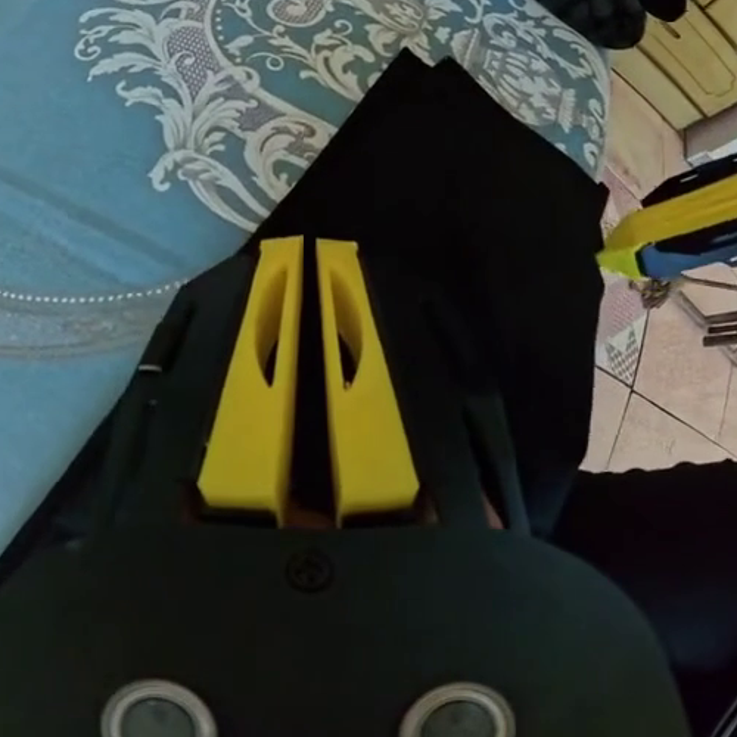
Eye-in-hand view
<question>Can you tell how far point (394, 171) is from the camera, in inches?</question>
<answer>Roughly 9.5 in from the viewpoint.</answer>
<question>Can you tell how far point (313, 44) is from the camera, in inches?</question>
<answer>Roughly 8.9 in from the viewpoint.</answer>
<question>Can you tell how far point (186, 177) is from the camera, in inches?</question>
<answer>Roughly 8.2 in from the viewpoint.</answer>
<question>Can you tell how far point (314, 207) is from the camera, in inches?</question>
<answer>Roughly 9.0 in from the viewpoint.</answer>
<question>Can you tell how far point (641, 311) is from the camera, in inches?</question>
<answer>Roughly 48.4 in from the viewpoint.</answer>
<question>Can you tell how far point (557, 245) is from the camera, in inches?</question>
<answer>Roughly 11.0 in from the viewpoint.</answer>
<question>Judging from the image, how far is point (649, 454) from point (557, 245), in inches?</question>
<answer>About 54.8 in.</answer>
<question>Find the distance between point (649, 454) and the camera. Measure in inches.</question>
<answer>It's about 51.3 in away.</answer>
